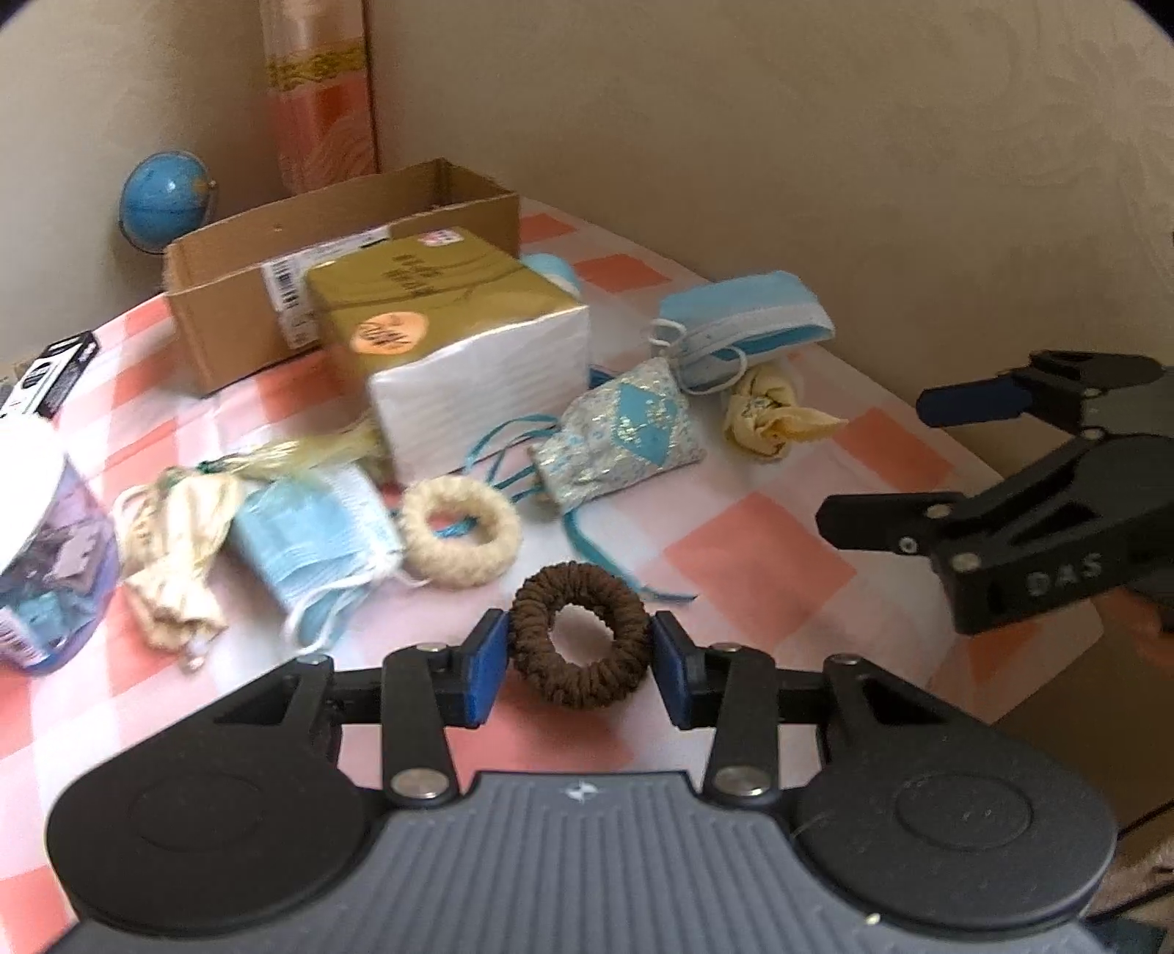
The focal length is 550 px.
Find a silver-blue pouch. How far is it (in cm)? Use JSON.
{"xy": [624, 434], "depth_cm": 21.2}
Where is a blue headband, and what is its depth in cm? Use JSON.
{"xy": [748, 318], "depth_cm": 22.1}
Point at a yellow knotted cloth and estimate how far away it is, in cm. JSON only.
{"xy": [767, 414], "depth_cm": 22.5}
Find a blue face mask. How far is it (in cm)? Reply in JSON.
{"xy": [316, 539], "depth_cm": 16.2}
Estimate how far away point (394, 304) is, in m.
0.210
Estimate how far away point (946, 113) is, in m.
0.181
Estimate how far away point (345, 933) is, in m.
0.035
